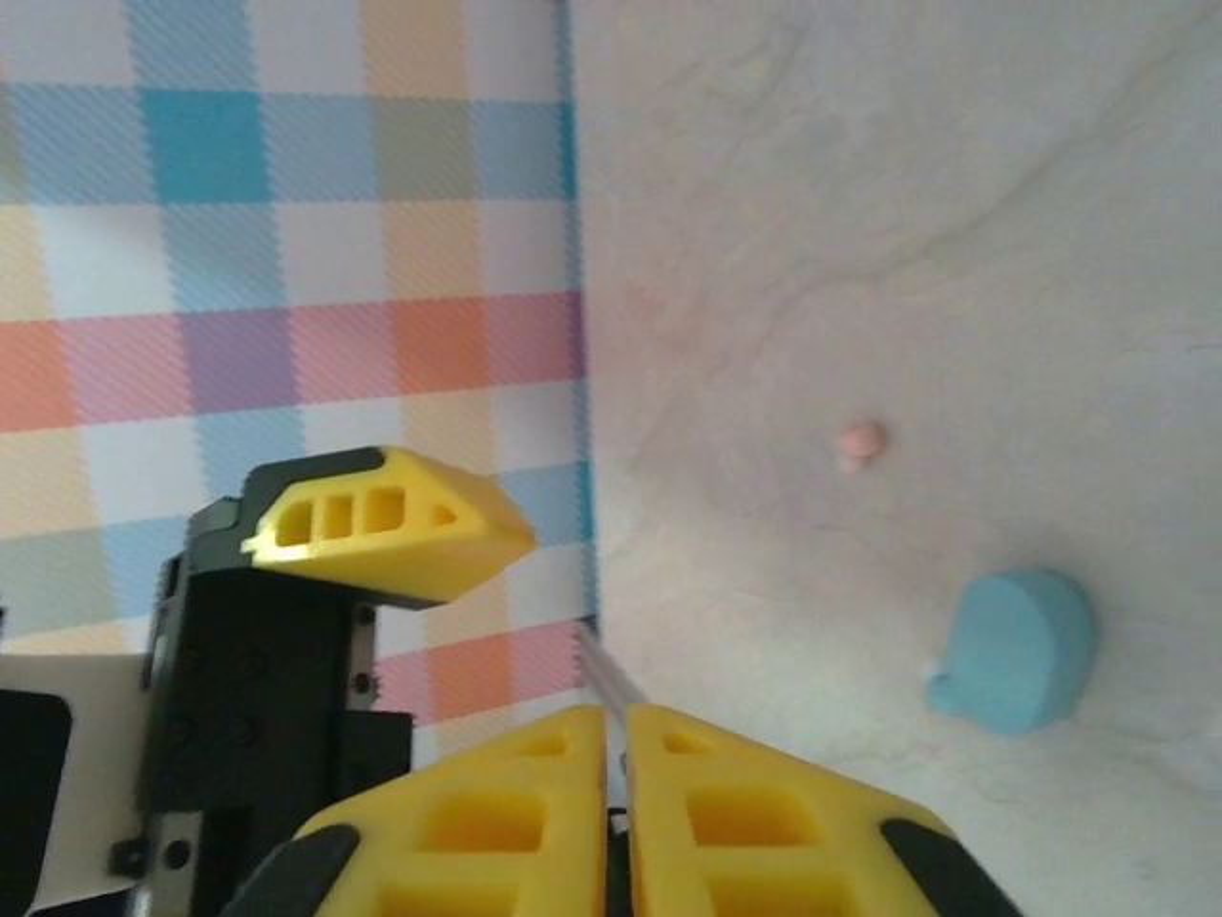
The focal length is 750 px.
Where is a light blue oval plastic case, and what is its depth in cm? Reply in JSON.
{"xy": [1020, 654], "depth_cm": 24.8}
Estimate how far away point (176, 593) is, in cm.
18.2
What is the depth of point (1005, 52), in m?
0.250
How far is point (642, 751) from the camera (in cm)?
7.7
